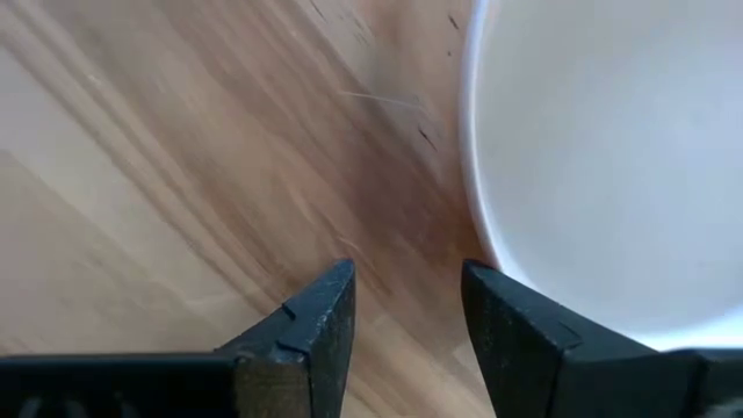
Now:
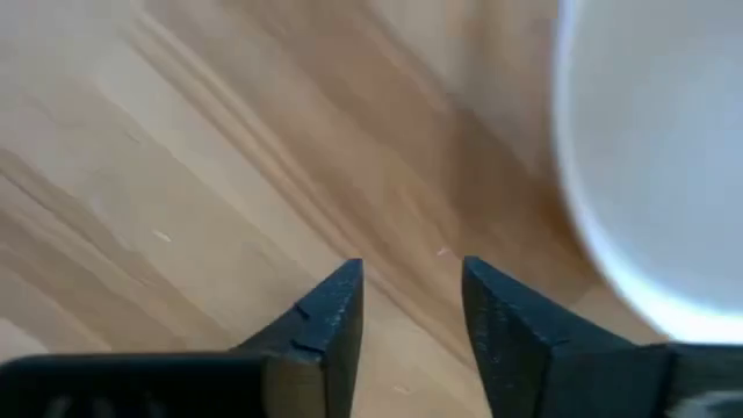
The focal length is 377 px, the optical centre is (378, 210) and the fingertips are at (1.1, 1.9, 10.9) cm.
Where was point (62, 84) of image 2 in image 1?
out of view
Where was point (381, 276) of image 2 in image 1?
[262, 292]
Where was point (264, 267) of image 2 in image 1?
[103, 281]
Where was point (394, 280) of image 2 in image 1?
[277, 296]
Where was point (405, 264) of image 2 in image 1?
[293, 277]
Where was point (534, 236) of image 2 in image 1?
[440, 250]
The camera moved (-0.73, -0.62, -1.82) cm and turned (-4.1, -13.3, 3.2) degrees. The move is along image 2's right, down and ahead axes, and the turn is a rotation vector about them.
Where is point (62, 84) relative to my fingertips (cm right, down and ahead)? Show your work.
Match in image 1: out of view, so can't triangulate
Depth ≈ 11.6 cm
Right of the camera ≈ -9.9 cm
Down from the camera ≈ -3.9 cm
From the fingertips = (right, down, depth) - fingertips = (-9.9, -3.9, 11.6) - (1.1, 1.9, 10.9) = (-11.0, -5.8, 0.7) cm
If I closed now, would that point be between the fingertips? no
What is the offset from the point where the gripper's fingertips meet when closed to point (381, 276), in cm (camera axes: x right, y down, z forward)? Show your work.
Match in image 1: (262, 292)
Lens distortion: small
Without the rotation = (262, 292) rotated by (4.1, 13.3, -3.2) degrees = (358, 265)
Shift in x = 358 - 381 = -23 px
Pixels from centre = 358 - 378 = -20 px
Depth = (focal length * move right - pixels from centre * move ahead) / shift = (377 * (-0.73) - (-20) * (-1.82)) / (-23) = (-275.21 - 36.4) / (-23) = -311.61 / (-23) = 13.5 cm
Right of the camera = (x - centre x) * depth / focal length = (381 - 378) * 13.5 / 377 = 0.1 cm
Down from the camera = (y - centre y) * depth / focal length = (276 - 210) * 13.5 / 377 = 2.4 cm
From the fingertips = (right, down, depth) - fingertips = (0.1, 2.4, 13.5) - (1.1, 1.9, 10.9) = (-1.0, 0.5, 2.6) cm
If I closed now, would that point be between the fingertips? no
